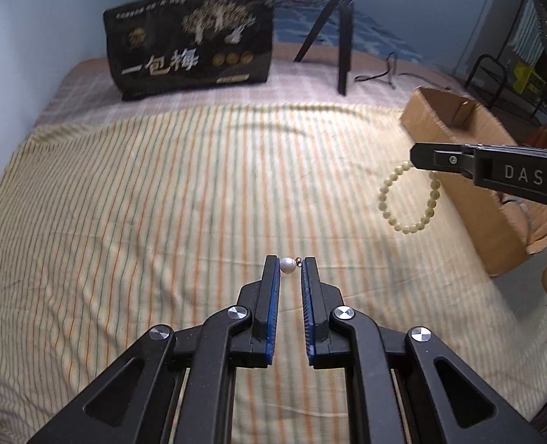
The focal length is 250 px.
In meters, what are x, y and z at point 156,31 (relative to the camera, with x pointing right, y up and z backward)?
(-0.159, 0.243, -0.232)

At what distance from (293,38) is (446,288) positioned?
0.628 metres

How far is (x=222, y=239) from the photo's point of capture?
0.659ft

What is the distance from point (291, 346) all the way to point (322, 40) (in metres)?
0.678

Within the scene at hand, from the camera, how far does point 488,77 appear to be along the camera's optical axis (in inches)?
54.55

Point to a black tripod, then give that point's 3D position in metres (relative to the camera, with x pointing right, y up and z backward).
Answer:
(345, 31), at (0.106, 0.286, -0.289)

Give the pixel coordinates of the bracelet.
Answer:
[405,204]

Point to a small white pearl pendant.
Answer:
[287,266]

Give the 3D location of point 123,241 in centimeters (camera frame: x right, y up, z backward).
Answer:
(-12.8, -1.9, -18.8)

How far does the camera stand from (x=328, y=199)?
0.229 m

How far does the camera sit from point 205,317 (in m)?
0.167

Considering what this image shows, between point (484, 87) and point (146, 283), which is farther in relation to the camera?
point (484, 87)

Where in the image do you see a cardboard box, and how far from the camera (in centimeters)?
(479, 204), 19.5 centimeters

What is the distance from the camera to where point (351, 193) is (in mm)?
235

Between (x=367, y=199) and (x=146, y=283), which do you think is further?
(x=367, y=199)

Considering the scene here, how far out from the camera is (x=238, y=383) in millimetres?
147

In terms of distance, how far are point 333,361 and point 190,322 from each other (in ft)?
0.427

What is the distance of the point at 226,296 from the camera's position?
177 mm

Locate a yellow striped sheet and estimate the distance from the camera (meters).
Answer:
(164, 196), 0.216 meters

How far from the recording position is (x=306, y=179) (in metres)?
0.240

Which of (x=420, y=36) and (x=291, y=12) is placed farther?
(x=420, y=36)

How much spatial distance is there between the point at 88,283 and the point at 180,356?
16.4 cm
